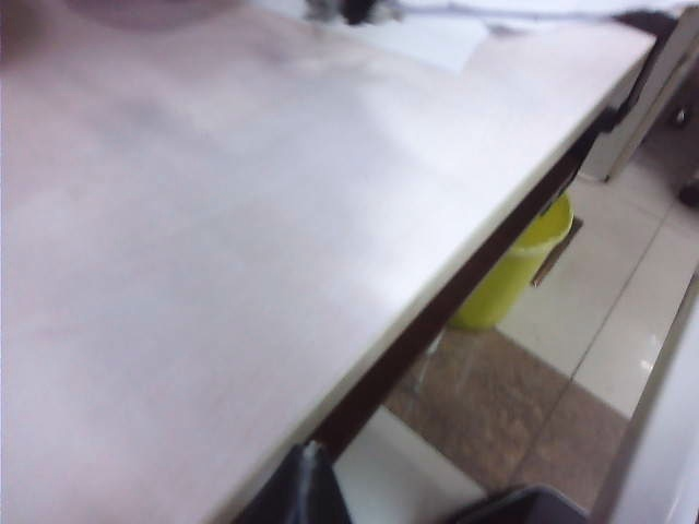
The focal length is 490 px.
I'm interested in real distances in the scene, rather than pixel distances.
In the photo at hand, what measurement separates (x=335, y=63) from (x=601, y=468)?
0.848 m

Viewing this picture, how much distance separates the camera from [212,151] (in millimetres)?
240

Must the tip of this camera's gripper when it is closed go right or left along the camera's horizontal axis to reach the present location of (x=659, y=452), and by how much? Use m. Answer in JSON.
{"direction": "right", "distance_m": 0.109}

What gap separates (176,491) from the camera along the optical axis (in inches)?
5.85

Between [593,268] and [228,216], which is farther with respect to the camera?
[593,268]

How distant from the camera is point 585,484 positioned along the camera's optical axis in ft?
2.744

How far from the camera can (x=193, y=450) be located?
15.6 cm

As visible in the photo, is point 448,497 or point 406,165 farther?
point 448,497

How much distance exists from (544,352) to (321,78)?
856 millimetres

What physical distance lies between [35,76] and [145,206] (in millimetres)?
119

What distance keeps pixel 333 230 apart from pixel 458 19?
212 mm

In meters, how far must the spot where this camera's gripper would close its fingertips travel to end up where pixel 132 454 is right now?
0.087

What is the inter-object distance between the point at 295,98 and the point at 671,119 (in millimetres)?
1669

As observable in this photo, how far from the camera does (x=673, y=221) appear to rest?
1.265m

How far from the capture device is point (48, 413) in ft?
0.522

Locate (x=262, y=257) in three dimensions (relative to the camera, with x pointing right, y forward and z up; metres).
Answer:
(-0.040, 0.204, 0.003)

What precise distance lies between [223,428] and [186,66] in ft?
0.691

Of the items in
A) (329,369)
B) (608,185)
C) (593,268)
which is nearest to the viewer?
(329,369)

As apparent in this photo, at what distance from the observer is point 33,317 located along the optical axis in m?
0.179

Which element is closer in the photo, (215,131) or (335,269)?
(335,269)

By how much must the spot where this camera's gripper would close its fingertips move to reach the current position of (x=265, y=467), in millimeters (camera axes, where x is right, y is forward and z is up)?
(-20, 63, -27)

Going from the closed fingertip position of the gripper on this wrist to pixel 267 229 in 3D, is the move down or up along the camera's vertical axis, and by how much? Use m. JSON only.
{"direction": "up", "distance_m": 0.052}

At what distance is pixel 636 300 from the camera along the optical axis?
109.3cm

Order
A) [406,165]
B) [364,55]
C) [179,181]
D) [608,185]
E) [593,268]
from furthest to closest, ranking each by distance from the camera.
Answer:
[608,185]
[593,268]
[364,55]
[406,165]
[179,181]

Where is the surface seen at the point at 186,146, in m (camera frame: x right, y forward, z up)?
(-0.083, 0.240, 0.056)

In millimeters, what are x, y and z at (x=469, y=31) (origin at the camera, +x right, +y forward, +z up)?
(73, 332, 155)

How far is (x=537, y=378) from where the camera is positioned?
3.123 feet
